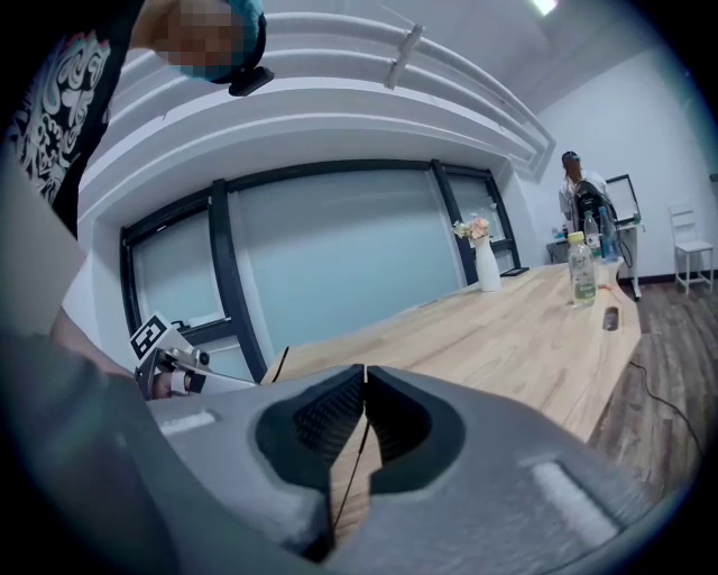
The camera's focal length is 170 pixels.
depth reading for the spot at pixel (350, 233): 111.0 cm
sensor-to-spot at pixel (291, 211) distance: 101.0 cm
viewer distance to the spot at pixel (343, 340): 60.9 cm
